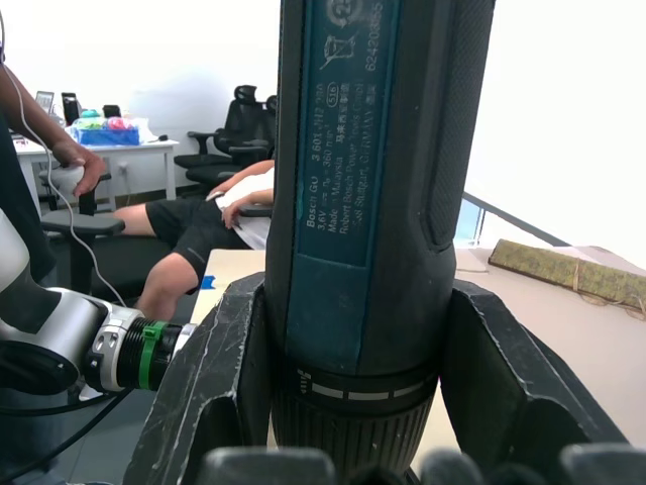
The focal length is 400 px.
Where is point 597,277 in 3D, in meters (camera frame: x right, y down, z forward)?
(0.443, 0.058, 0.634)

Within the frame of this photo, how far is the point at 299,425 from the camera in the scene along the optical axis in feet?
0.265

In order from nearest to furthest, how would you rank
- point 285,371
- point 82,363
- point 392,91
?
point 392,91, point 285,371, point 82,363

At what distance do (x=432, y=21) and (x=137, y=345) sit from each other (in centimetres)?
31.7

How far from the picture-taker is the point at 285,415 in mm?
83

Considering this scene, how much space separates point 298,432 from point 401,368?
0.027 meters

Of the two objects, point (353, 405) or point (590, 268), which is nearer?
point (353, 405)

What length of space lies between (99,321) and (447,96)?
336mm

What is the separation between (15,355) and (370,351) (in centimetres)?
31.4

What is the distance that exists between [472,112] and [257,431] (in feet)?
0.203

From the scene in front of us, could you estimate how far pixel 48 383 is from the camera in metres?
0.289

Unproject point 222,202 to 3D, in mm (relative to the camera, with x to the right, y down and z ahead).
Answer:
(-392, -151, 1551)

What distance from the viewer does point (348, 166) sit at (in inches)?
2.41

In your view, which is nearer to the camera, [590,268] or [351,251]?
[351,251]

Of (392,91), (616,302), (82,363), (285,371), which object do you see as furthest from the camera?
(616,302)

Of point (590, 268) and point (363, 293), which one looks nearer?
point (363, 293)

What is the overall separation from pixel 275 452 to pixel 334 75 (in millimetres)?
52

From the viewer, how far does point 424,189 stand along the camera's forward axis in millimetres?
62

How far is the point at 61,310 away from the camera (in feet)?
0.984

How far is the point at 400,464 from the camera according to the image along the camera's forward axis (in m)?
0.087

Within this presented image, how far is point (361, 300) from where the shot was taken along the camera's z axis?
6.6 centimetres

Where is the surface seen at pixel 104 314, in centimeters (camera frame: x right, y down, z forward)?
(-17.8, 6.0, 32.2)

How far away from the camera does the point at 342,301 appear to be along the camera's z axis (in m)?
0.067
